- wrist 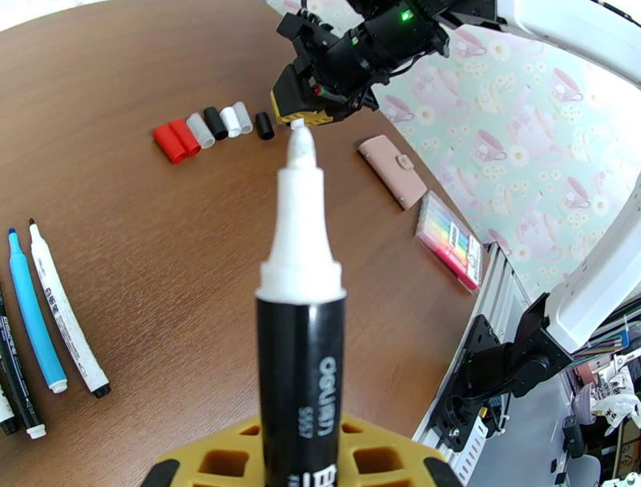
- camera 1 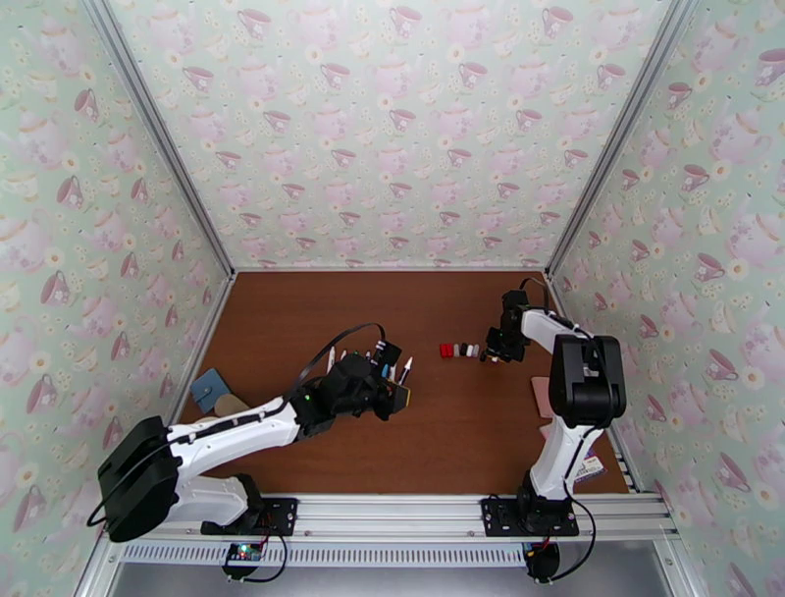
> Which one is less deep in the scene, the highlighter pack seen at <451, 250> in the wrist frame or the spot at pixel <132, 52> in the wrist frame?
The spot at pixel <132, 52> in the wrist frame
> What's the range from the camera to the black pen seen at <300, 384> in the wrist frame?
0.05 m
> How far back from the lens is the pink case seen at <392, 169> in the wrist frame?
0.43 m
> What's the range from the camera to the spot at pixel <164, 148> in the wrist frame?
0.27 m
